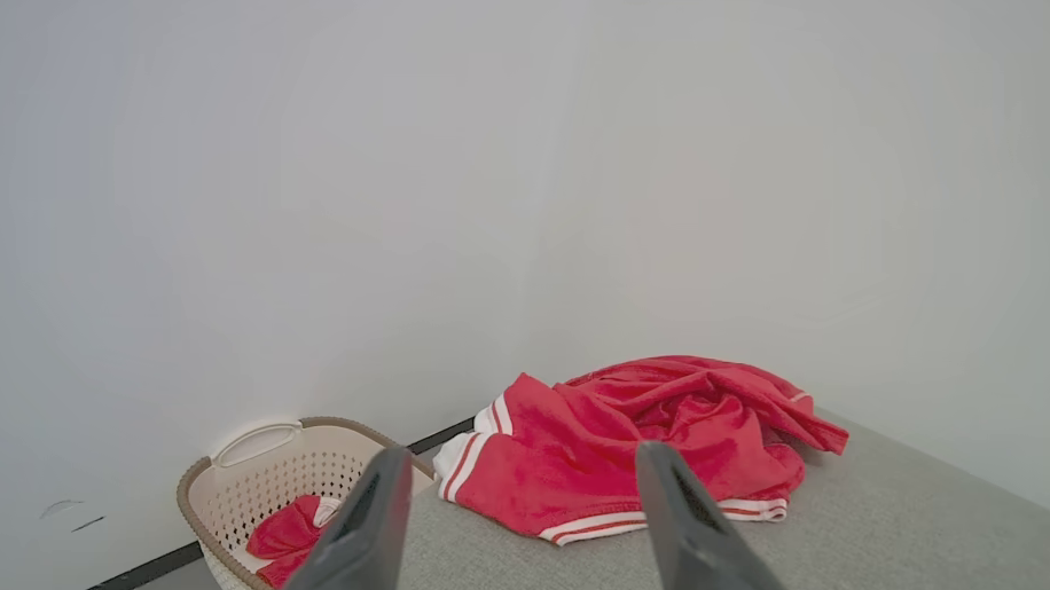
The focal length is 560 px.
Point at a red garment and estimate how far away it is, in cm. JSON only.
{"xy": [537, 470], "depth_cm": 38.4}
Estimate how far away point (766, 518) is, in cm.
37.5
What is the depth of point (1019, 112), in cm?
52.7
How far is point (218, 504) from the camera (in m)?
0.669
